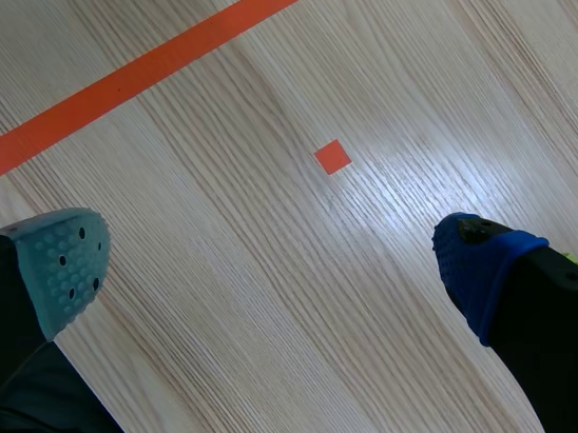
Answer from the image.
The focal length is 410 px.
how far away is the small orange square seen at (332, 156) from the camera in this shot Answer: The small orange square seen at (332, 156) appears at a camera distance of 0.291 metres.
how far away is the surface at (110, 401) from the camera in this shot Answer: The surface at (110, 401) appears at a camera distance of 0.255 metres.
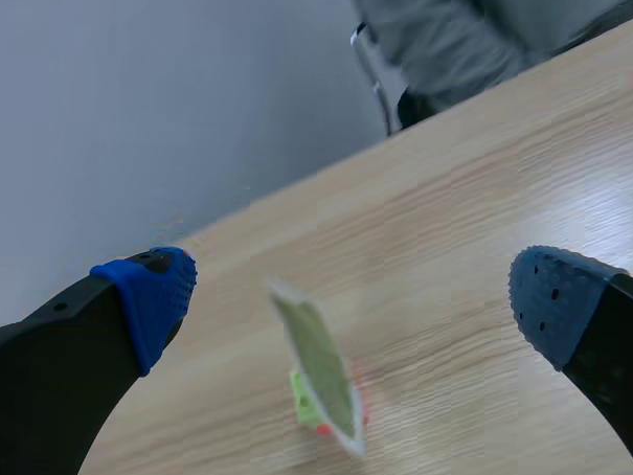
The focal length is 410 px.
how far away is the surface at (389, 354) from the camera in this shot Answer: The surface at (389, 354) appears at a camera distance of 0.285 metres.
how far away is the surface at (256, 127) from the camera in this shot Answer: The surface at (256, 127) appears at a camera distance of 0.744 metres.
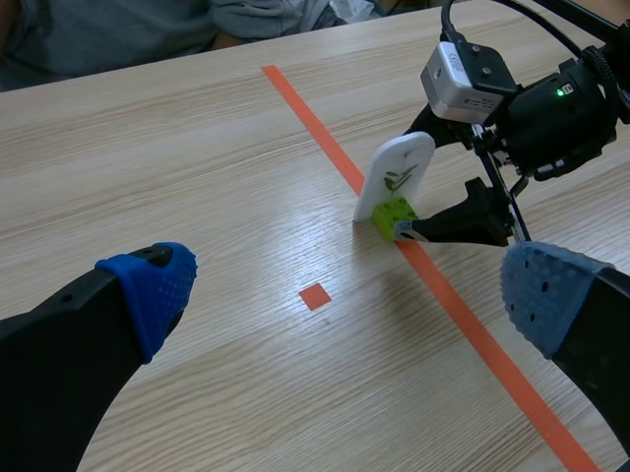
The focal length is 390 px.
how far away is the white card seen at (399, 176) from the camera in this shot Answer: The white card seen at (399, 176) appears at a camera distance of 0.328 metres.
how far away is the surface at (272, 122) from the camera in this shot Answer: The surface at (272, 122) appears at a camera distance of 0.433 metres.
